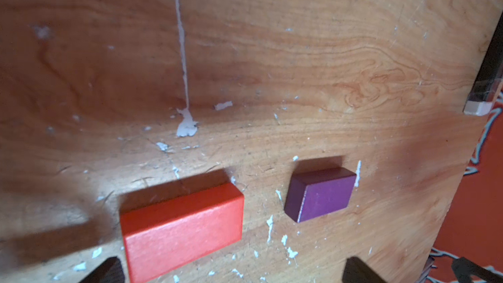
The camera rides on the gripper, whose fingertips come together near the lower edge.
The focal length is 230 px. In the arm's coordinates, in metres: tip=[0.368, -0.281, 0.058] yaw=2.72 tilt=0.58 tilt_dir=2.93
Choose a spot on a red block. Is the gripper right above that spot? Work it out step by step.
Red block: pixel (181, 233)
Spot straight below the gripper: (206, 232)
Offset right in the picture ≈ -0.012 m
Offset up in the picture ≈ 0.005 m
Picture right, in the arm's axes = (cos(yaw), sin(yaw)) = (cos(2.72), sin(2.72)) = (-0.912, 0.409)
Picture up, in the arm's axes = (-sin(yaw), cos(yaw)) = (-0.409, -0.912)
Move = offset right * picture right + offset up * picture up = -0.012 * (-0.912, 0.409) + 0.005 * (-0.409, -0.912) = (0.009, -0.009) m
New position = tip + move = (0.368, -0.281) + (0.009, -0.009) = (0.377, -0.290) m
Length of the move = sqrt(0.009^2 + (-0.009)^2) = 0.013 m
Lined up (within 0.02 m)? 0.013 < 0.02, so yes
